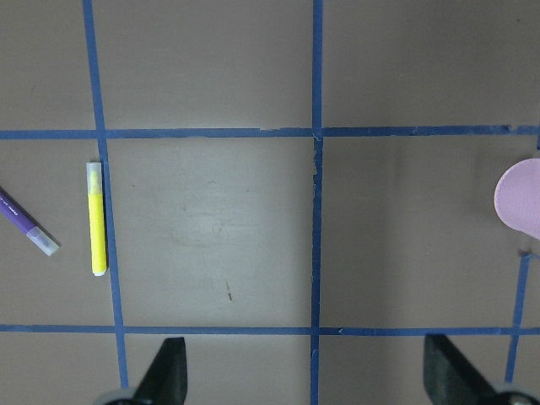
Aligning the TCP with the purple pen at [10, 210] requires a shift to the left.
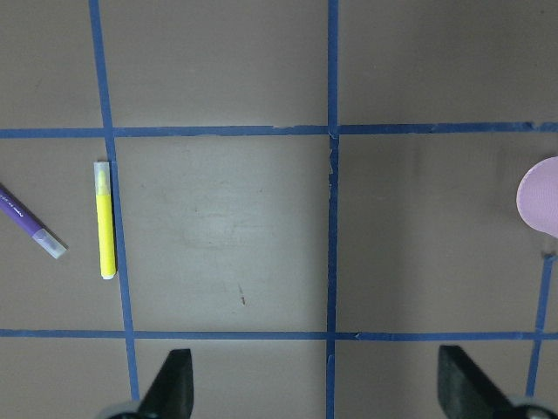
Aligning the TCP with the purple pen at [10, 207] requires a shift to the left.
